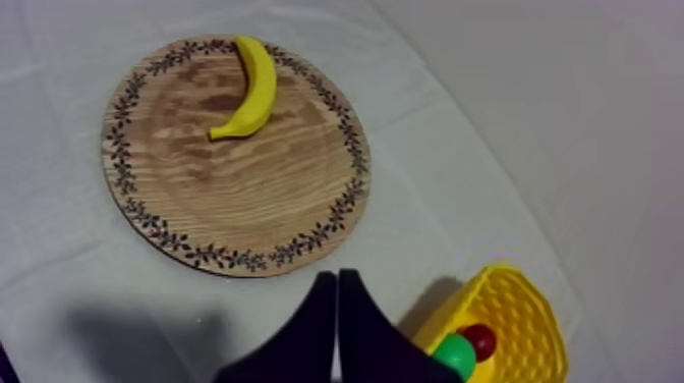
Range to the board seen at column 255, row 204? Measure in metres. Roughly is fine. 0.39 m
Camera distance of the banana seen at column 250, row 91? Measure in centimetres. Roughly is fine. 42 cm
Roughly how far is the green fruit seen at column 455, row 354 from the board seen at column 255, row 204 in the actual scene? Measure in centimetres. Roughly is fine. 25 cm
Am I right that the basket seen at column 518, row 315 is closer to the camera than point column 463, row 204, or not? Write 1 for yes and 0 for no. 1
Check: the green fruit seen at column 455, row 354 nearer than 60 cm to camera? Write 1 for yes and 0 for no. 1
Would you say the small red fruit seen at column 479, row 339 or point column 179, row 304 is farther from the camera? the small red fruit seen at column 479, row 339
